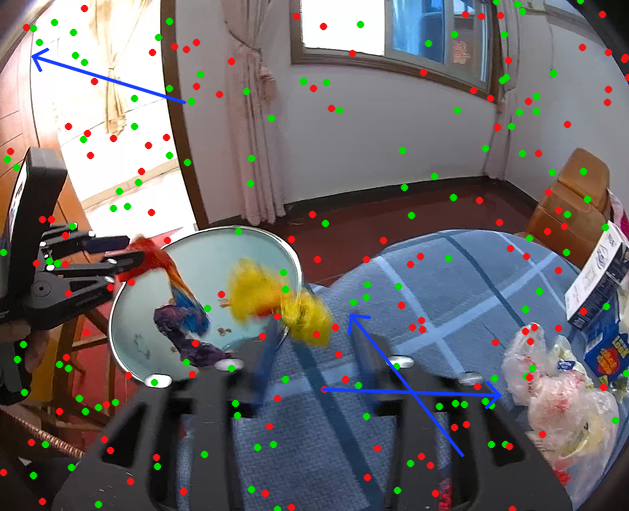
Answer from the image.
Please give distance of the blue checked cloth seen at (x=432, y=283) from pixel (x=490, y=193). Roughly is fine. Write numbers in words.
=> Two hundred thirty-six centimetres
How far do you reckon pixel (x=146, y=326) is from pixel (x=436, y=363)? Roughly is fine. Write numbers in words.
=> Thirty-two centimetres
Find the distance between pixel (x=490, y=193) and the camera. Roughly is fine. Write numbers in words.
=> One hundred eighty-one centimetres
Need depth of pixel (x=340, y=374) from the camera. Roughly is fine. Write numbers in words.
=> Fifteen centimetres
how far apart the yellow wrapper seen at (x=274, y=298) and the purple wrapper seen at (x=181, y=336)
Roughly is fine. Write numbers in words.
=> Twenty-four centimetres
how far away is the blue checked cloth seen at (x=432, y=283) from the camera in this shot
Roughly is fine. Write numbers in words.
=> Twenty-one centimetres
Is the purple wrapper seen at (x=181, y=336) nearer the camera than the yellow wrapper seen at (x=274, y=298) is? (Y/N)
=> N
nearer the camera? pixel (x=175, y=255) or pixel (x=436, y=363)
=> Pixel (x=436, y=363)
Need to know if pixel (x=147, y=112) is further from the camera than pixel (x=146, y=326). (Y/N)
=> Y
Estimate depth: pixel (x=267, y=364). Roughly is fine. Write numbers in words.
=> Eight centimetres
